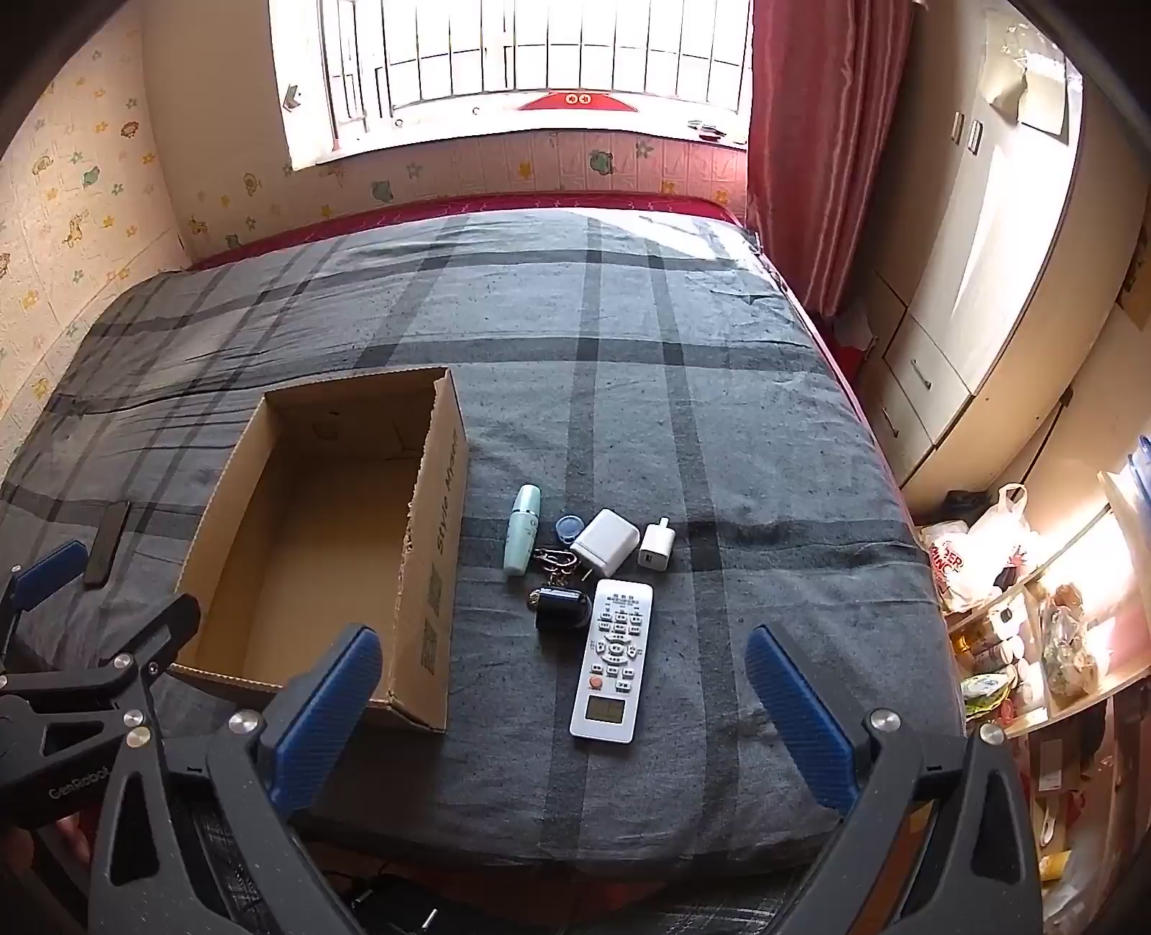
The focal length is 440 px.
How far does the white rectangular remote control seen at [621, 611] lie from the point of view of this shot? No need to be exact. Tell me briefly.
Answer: Looks like 13 in.
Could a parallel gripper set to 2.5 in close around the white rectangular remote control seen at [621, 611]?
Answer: yes
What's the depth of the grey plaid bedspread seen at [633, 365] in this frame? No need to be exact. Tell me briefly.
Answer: 22 in, roughly.
